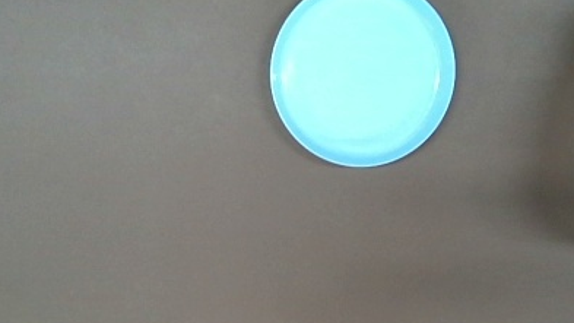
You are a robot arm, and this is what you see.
the blue plate at column 362, row 66_width = 7 inches.
distance camera to the blue plate at column 362, row 66 = 23 inches.
